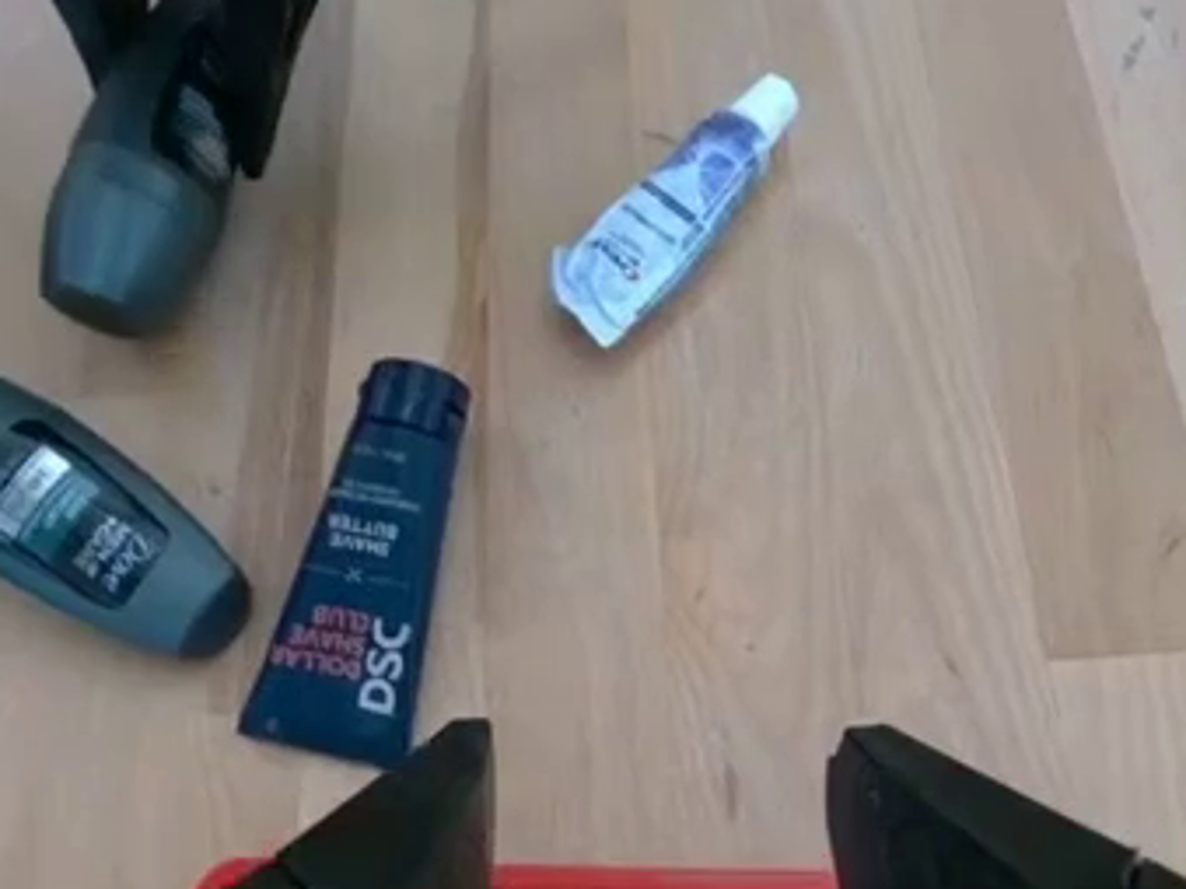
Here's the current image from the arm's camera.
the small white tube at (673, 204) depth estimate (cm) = 32.4
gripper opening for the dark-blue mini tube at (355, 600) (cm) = 3.4
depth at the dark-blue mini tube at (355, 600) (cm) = 28.9
